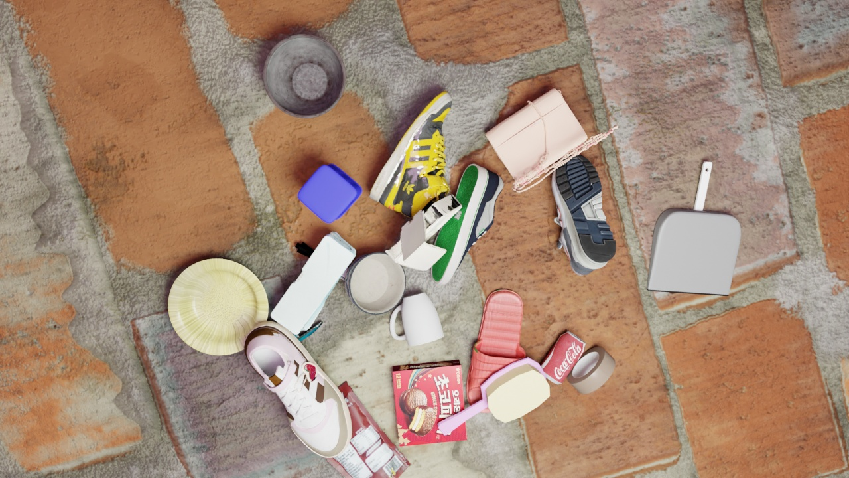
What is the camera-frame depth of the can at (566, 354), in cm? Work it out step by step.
Edges: (577, 336), (548, 379)
Real size across the line of sight ≈ 10.1 cm
Size in the image = √((577 - 548)² + (379 - 336)²) = 52 px
Focal length ≈ 610 px
Depth = focal length · real size / size in the image = 610 · 10.1 / 52 = 118.5 cm
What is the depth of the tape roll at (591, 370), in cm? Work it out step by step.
Edges: (608, 353), (575, 388)
Real size across the line of sight ≈ 9.4 cm
Size in the image = √((608 - 575)² + (388 - 353)²) = 48 px
Depth = focal length · real size / size in the image = 610 · 9.4 / 48 = 119.5 cm
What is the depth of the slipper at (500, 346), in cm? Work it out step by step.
Edges: (496, 290), (478, 400)
Real size across the line of sight ≈ 21.7 cm
Size in the image = √((496 - 478)² + (400 - 290)²) = 111 px
Depth = focal length · real size / size in the image = 610 · 21.7 / 111 = 119.3 cm
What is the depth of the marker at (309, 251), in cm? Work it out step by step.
Edges: (296, 242), (345, 276)
Real size across the line of sight ≈ 11.4 cm
Size in the image = √((345 - 296)² + (276 - 242)²) = 60 px
Depth = focal length · real size / size in the image = 610 · 11.4 / 60 = 115.9 cm
